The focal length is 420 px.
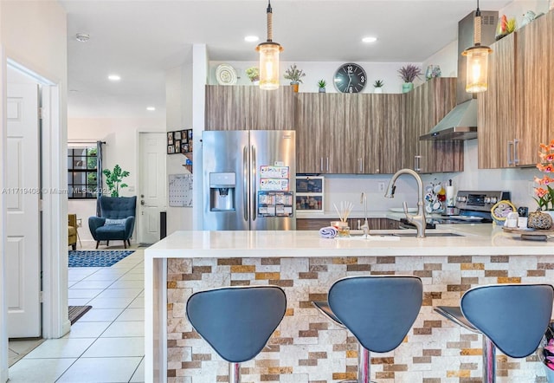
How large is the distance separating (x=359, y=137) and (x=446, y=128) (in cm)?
127

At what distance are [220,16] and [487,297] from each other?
312 centimetres

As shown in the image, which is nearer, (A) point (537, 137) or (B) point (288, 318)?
(B) point (288, 318)

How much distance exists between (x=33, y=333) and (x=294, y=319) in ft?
7.55

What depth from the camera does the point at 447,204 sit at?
172 inches

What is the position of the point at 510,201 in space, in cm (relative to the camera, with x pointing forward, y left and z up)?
(342, -191, -8)

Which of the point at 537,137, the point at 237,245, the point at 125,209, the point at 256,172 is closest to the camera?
the point at 237,245

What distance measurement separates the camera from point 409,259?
2.25 m

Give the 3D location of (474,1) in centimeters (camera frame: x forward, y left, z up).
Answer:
(338, -160, 153)

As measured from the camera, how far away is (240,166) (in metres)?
4.11

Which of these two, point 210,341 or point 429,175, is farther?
point 429,175

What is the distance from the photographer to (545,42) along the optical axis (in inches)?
103

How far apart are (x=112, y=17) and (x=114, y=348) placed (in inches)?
110

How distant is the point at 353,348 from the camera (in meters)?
2.25

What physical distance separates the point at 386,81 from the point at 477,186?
6.01 feet

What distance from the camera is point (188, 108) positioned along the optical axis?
5.33 meters

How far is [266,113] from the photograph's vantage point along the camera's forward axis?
4.50 meters

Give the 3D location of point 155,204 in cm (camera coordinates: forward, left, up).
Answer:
(872, 254, -26)

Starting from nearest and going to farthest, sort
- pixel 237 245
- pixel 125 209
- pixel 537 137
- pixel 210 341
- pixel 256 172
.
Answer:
pixel 210 341, pixel 237 245, pixel 537 137, pixel 256 172, pixel 125 209

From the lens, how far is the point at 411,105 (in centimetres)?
471

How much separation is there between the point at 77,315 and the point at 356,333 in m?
3.08

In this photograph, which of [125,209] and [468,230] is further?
[125,209]

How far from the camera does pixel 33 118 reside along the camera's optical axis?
328 cm
